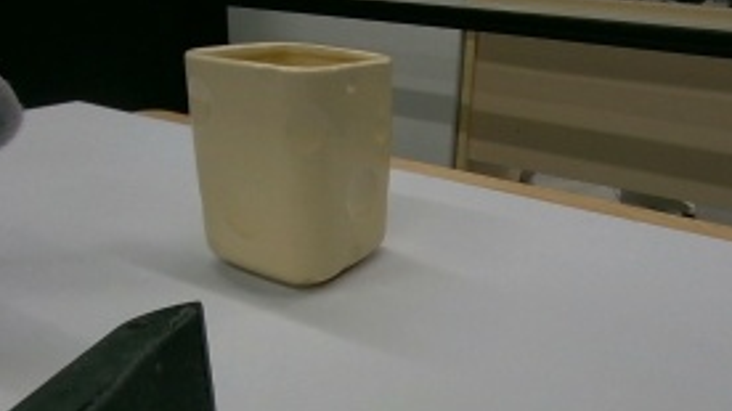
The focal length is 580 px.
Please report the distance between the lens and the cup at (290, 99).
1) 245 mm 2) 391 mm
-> 1
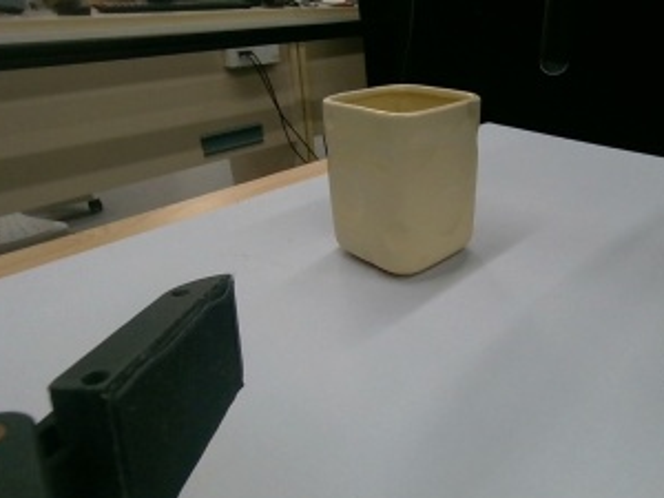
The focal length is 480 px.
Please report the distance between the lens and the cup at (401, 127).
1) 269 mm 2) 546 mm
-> 1
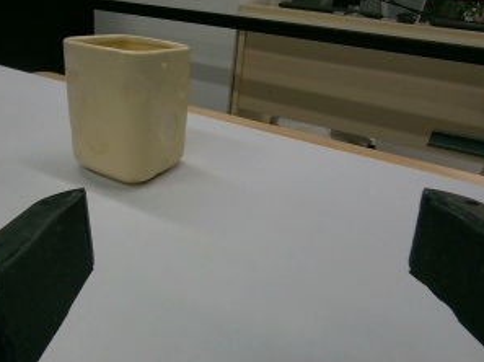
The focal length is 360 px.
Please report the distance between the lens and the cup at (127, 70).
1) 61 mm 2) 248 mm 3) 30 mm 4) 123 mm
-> 2
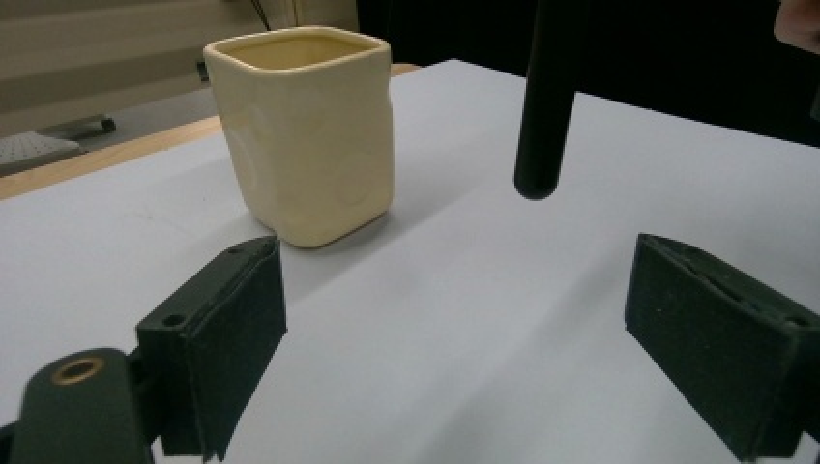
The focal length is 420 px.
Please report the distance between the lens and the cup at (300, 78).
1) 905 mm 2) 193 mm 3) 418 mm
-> 2
